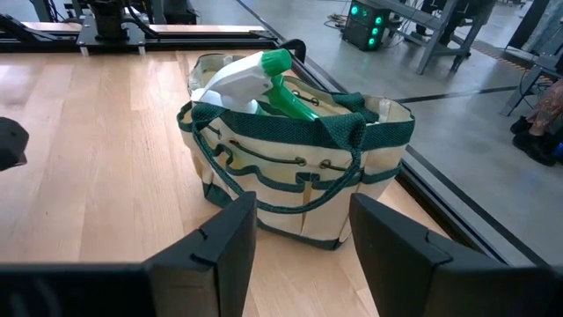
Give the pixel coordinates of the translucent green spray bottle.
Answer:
(263, 79)

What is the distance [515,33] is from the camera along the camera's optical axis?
352.2 cm

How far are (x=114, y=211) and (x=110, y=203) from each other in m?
0.014

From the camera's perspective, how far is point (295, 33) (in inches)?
138.33

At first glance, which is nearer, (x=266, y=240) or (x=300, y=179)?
(x=300, y=179)

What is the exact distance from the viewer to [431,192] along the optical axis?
14.68 inches

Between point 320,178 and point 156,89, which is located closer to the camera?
point 320,178

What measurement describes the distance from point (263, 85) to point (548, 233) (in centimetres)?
200.1

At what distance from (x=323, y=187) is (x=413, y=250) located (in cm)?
16.5

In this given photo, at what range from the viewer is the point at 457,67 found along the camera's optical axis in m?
3.314

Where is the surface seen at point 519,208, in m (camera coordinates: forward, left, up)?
(1.637, -1.378, -0.285)

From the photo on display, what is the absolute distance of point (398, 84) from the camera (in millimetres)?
2755

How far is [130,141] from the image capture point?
15.62 inches

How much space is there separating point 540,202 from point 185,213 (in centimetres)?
218.3

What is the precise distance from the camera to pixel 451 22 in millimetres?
2883

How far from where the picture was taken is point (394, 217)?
0.268 ft

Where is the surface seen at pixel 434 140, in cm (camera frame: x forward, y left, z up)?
(208.1, -111.8, 13.5)

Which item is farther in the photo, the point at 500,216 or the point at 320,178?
the point at 500,216
